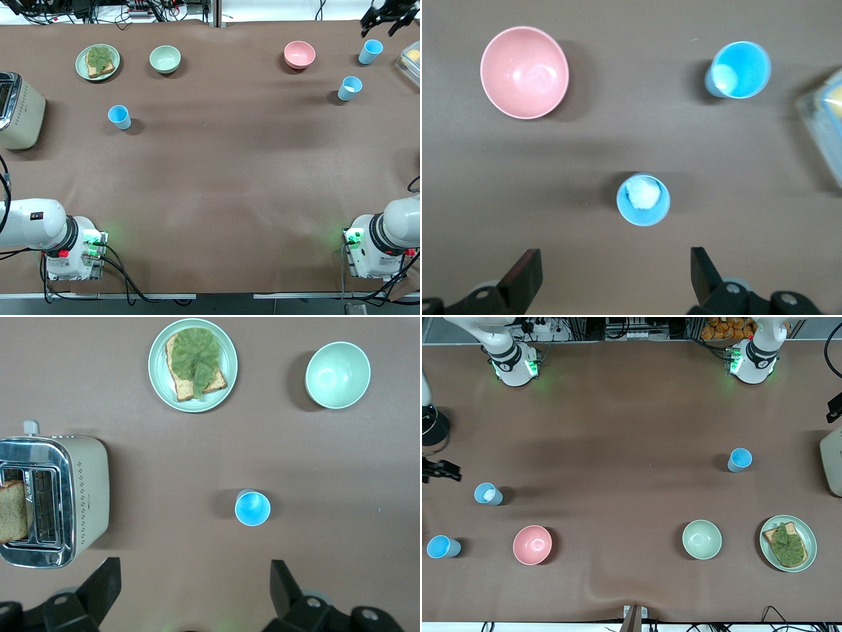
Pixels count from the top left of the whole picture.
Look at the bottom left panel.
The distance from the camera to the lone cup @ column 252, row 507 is 618 millimeters.
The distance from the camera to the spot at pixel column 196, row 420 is 606 millimeters.
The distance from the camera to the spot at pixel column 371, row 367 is 579 millimeters.
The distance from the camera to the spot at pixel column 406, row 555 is 655 millimeters.
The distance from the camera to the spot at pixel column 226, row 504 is 641 millimeters.
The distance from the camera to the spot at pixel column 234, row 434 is 611 millimeters.
